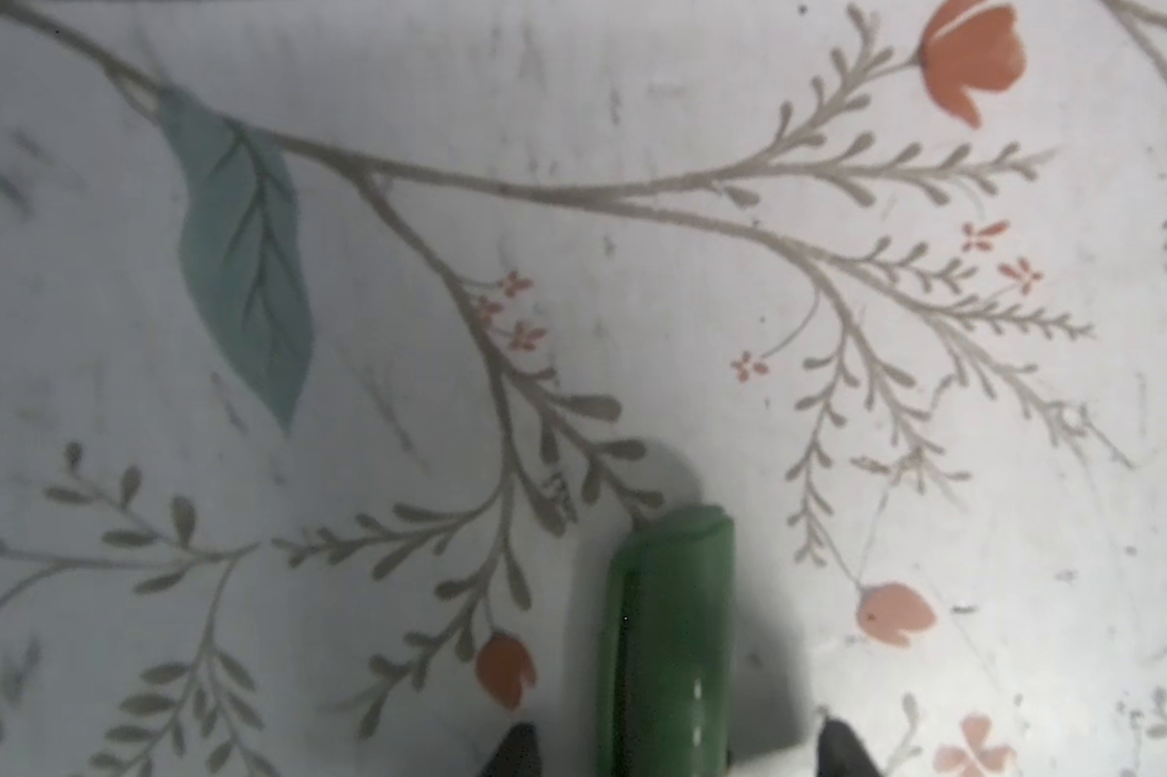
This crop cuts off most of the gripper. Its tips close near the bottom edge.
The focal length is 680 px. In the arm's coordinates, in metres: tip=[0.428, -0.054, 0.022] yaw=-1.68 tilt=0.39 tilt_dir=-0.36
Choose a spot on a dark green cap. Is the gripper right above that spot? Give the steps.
Dark green cap: pixel (664, 659)
Where the gripper would land: (673, 757)
Gap right in the image ≈ -0.002 m
Gap up in the image ≈ 0.017 m
Image right, in the arm's axes = (cos(yaw), sin(yaw)) = (cos(-1.68), sin(-1.68)) = (-0.109, -0.994)
Image up, in the arm's axes = (-sin(yaw), cos(yaw)) = (0.994, -0.109)
Move = gap right * image right + gap up * image up = -0.002 * (-0.109, -0.994) + 0.017 * (0.994, -0.109) = (0.017, 0.000) m
Target = tip + move = (0.428, -0.054) + (0.017, 0.000) = (0.445, -0.054) m
Distance to move = sqrt(0.017^2 + 0.000^2) = 0.017 m
Lined up (within 0.02 m)? 0.017 < 0.02, so yes
